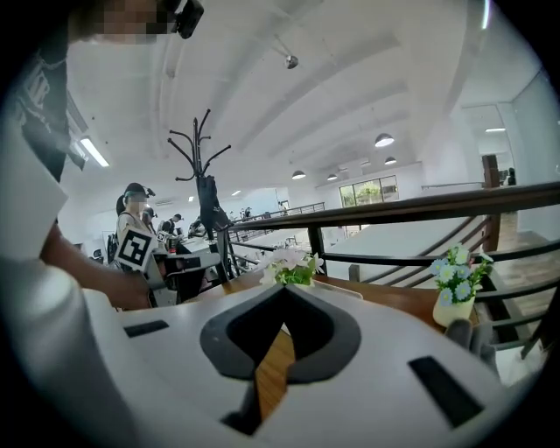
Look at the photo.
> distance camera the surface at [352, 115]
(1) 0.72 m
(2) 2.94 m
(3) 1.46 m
2
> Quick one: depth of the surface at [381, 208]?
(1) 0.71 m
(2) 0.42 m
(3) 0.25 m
2
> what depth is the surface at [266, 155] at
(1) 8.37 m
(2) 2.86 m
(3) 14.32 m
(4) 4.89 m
4
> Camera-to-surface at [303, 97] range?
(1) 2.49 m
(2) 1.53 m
1
